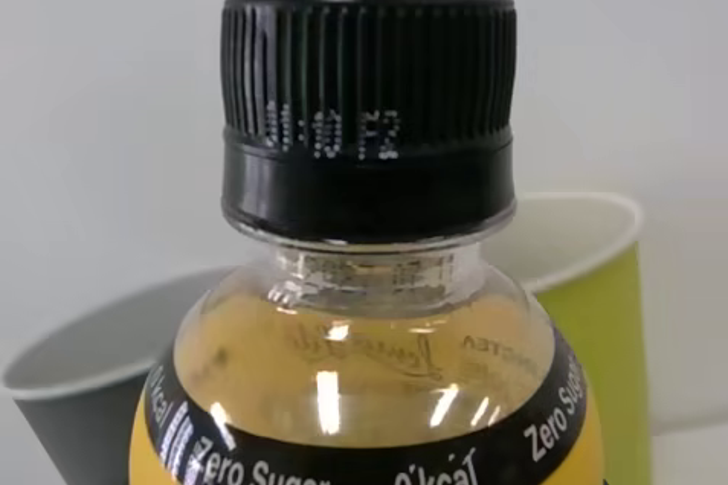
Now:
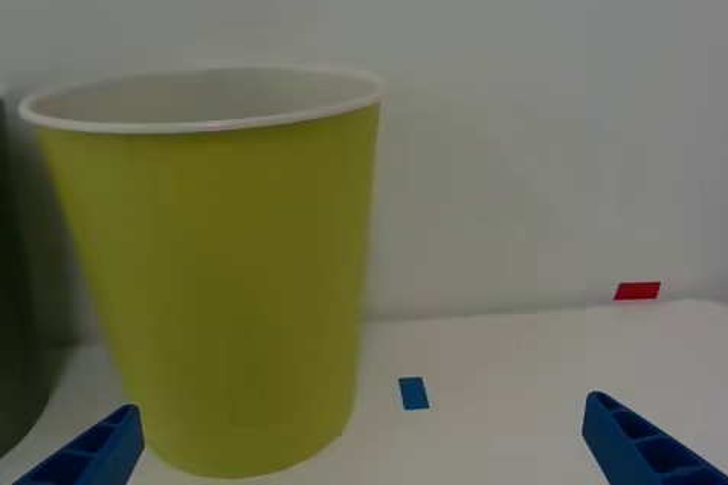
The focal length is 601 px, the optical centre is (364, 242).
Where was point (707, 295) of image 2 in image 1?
out of view
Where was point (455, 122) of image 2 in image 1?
[712, 225]
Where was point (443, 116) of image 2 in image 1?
[697, 222]
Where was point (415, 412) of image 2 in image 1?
out of view
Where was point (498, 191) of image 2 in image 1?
out of view
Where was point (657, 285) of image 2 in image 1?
out of view
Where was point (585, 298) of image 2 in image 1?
out of view
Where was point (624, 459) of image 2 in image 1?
on the gripper
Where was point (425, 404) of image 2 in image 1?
out of view
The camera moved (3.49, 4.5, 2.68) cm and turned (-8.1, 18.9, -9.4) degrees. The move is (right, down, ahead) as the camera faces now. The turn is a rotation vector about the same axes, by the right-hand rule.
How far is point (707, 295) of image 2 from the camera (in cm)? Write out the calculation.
Match in image 1: out of view, so can't triangulate
Depth ≈ 58.8 cm
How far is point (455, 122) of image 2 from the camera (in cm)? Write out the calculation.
Match in image 1: (712, 225)
Lens distortion: small
With the camera's turn undone = (712, 225) rotated by (8.1, -18.9, 9.4) degrees = (490, 182)
Disparity in y = 182 − 122 = 60 px
Pixels from centre = 182 − 242 = -60 px
Depth = (focal length × move down − pixels from centre × move ahead) ÷ disparity = (601 × 4.5 − (-60) × 2.68) ÷ 60 = (2704.5 − (-160.8)) ÷ 60 = 2865.3 ÷ 60 = 47.8 cm
